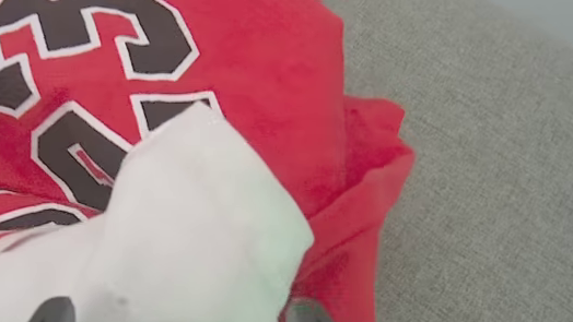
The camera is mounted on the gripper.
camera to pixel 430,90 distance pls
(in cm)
27 centimeters
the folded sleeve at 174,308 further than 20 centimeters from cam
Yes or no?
no
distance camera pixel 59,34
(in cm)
18 centimeters
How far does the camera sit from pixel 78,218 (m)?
0.16 meters
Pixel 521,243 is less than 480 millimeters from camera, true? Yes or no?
yes
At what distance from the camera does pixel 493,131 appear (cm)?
26 centimeters
